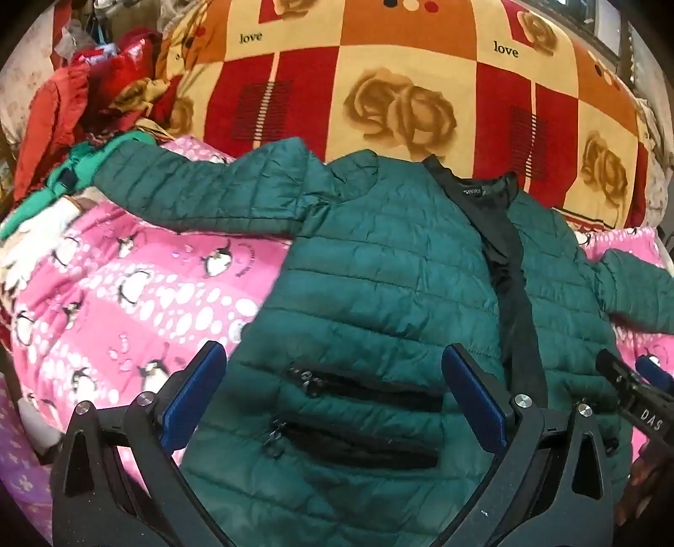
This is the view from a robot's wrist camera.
Please determine whether the spot at (243, 351) is closer to the camera than the spot at (213, 257). Answer: Yes.
Tell me which of the spot at (227, 107) and the spot at (280, 145) sits nearer to the lens. Answer: The spot at (280, 145).
Next: the spot at (509, 192) or the spot at (381, 362), which is closer to the camera? Answer: The spot at (381, 362).
How far is the spot at (269, 443) to the spot at (243, 351)? Answer: 69mm.
